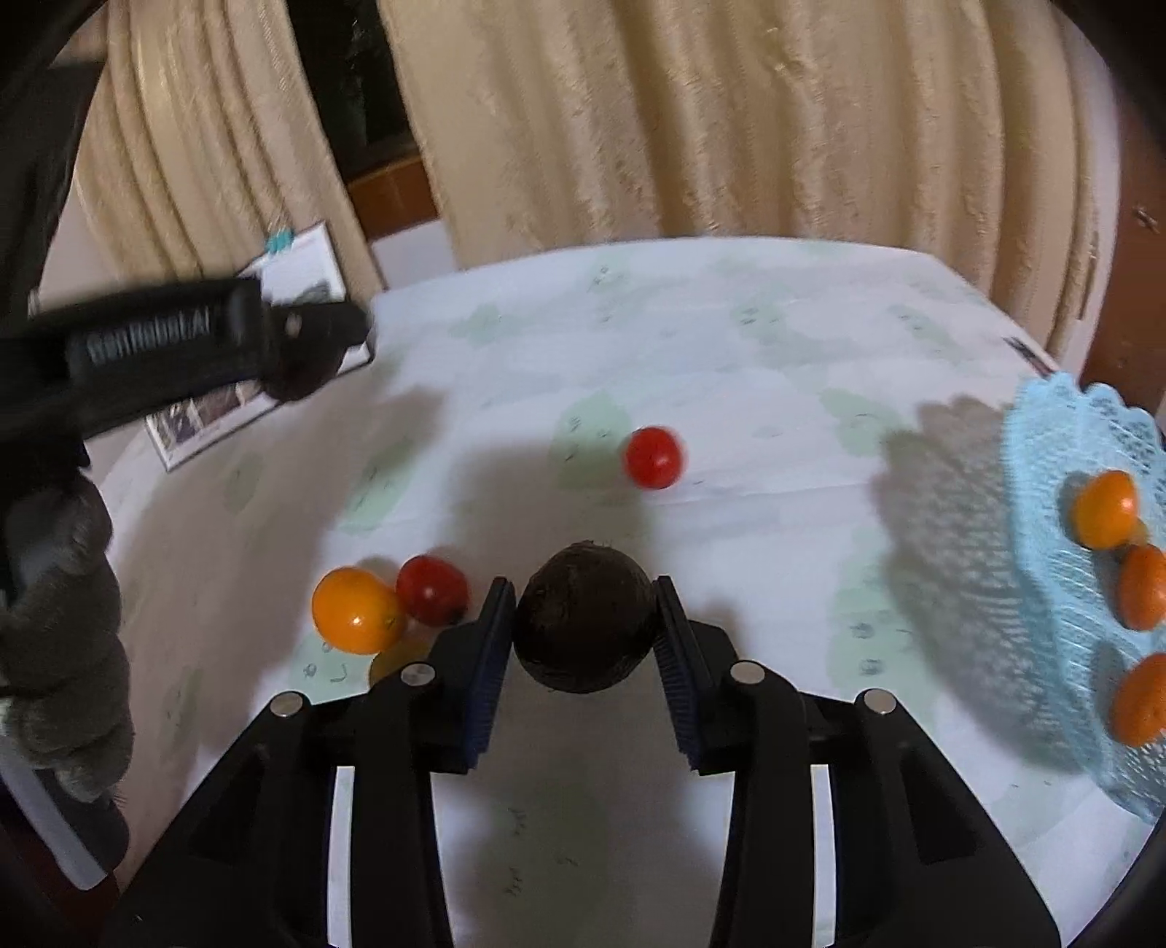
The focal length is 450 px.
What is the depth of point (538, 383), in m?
0.28
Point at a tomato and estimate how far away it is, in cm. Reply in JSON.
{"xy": [431, 587], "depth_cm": 15.5}
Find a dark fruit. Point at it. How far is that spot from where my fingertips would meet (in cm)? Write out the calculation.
Where the fingertips would meet: pixel (581, 602), depth ≈ 12.9 cm
Dark fruit: pixel (584, 623), depth ≈ 10.2 cm
Ahead = object depth − fingertip depth = 10.2 − 12.9 = -2.7 cm
Right of the fingertips ≈ 0.1 cm
Down from the fingertips ≈ -0.2 cm
Distance = √(ahead² + right² + down²) = √((-2.7)² + 0.1² + (-0.2)²) = 2.7 cm
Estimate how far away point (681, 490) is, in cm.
19.3
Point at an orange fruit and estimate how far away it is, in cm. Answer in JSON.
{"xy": [358, 613], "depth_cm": 14.8}
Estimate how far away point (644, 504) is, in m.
0.19
